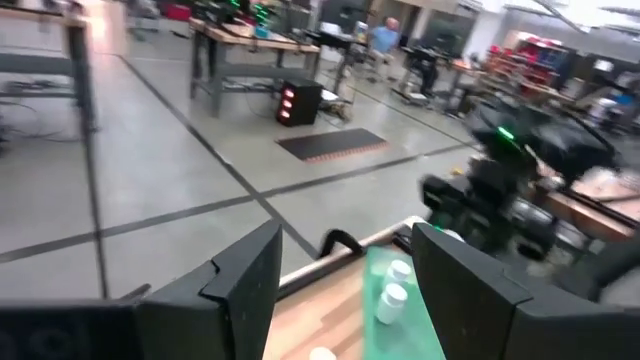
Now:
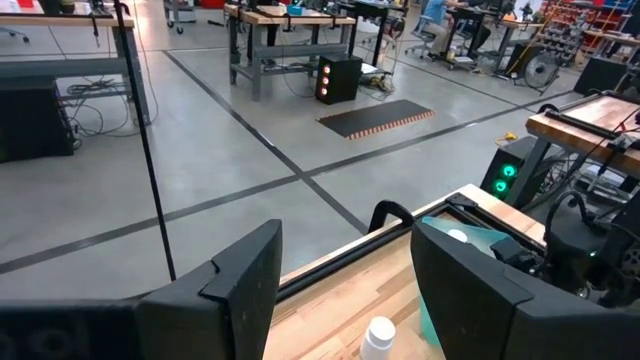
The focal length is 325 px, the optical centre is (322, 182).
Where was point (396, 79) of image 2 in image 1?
[355, 108]
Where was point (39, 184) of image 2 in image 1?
out of view
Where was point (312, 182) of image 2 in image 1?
[266, 204]
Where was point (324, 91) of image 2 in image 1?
[285, 114]
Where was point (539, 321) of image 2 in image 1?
on the gripper
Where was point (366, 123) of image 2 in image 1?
[324, 148]
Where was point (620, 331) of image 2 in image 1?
on the gripper
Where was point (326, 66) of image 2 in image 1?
[288, 90]
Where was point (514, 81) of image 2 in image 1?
[462, 120]
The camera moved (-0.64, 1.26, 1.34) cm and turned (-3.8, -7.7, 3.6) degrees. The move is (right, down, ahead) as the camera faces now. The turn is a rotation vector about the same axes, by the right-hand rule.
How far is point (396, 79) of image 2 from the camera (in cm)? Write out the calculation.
Same point in image 1: (355, 108)
Lens distortion: small
With the camera's turn undone = (355, 108) rotated by (3.8, 7.7, -3.6) degrees = (395, 80)
Shift in x = 395 − 396 = -1 px, too small to triangulate
Estimated depth ≈ 513.4 cm
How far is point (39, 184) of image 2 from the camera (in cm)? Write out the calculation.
Same point in image 1: out of view, so can't triangulate
Estimated depth ≈ 202.0 cm
